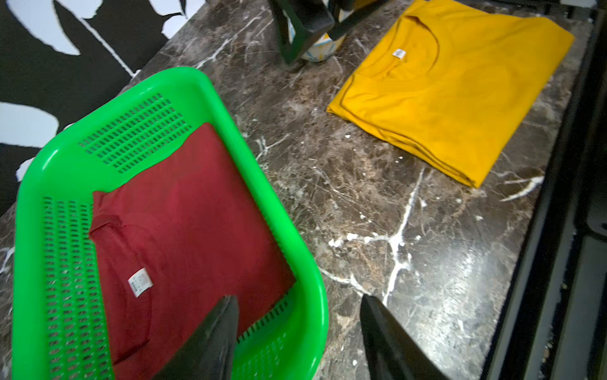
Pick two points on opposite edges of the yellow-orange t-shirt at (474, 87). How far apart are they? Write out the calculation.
Physical span ≈ 23.6 cm
Edges: (388, 32), (522, 119)
Span in the image = √((522 - 388)² + (119 - 32)²) = 160 px
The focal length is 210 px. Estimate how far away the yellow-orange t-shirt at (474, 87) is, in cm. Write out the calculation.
Depth = focal length · physical span / span in the image = 210 · 23.6 / 160 = 31.0 cm
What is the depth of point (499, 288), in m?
0.226
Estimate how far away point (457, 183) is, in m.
0.273
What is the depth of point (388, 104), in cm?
31.5
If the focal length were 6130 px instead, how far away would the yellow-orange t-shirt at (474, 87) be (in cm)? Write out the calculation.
Depth = focal length · physical span / span in the image = 6130 · 23.6 / 160 = 904.2 cm
